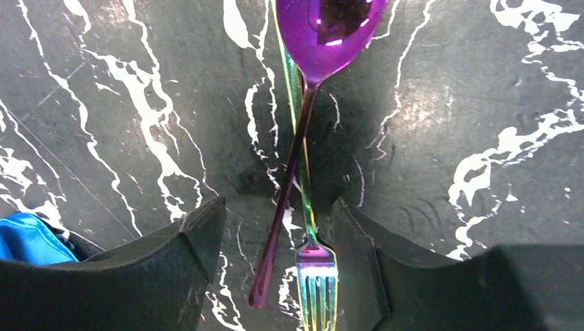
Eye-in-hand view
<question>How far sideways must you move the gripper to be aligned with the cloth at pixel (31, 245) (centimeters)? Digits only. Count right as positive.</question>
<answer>-16.6</answer>
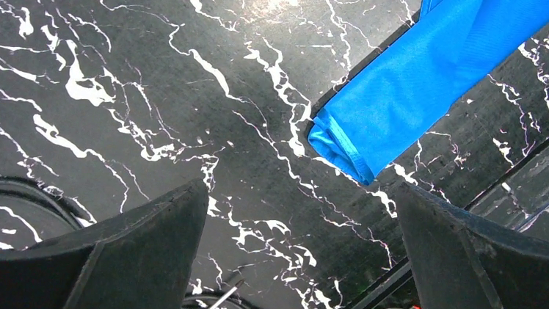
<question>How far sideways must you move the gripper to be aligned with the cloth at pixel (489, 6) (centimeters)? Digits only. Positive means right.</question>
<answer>16.0</answer>
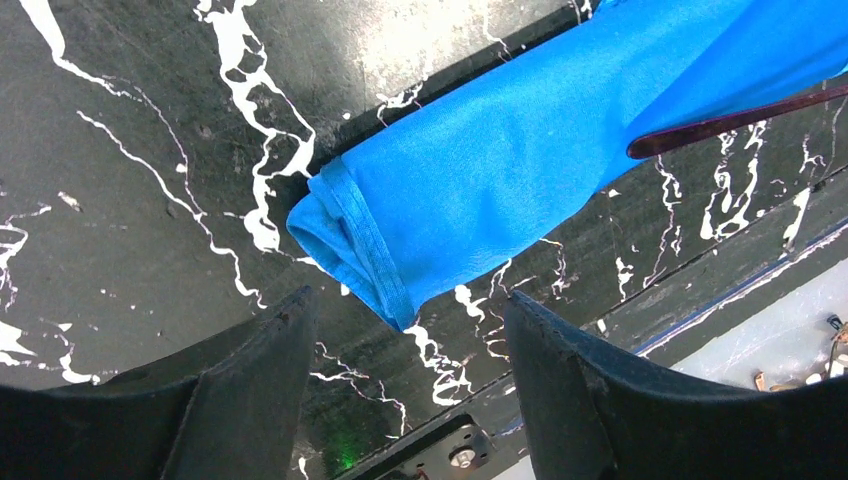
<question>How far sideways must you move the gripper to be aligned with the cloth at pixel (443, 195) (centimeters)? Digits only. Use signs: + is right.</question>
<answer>1.3</answer>
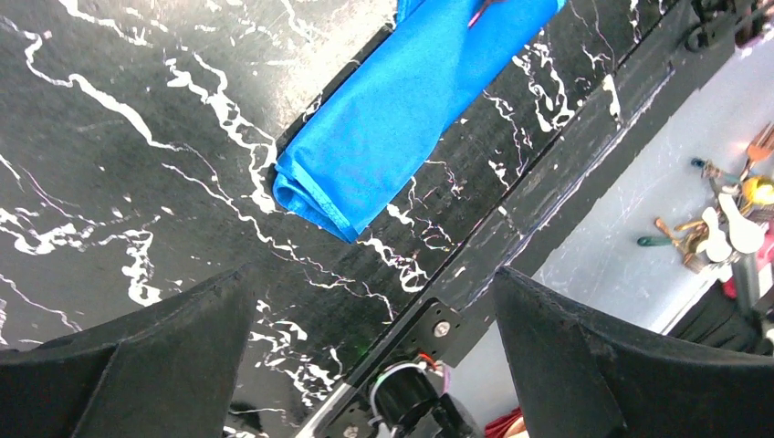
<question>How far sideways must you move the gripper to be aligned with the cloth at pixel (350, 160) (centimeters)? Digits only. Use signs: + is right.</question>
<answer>-1.8</answer>
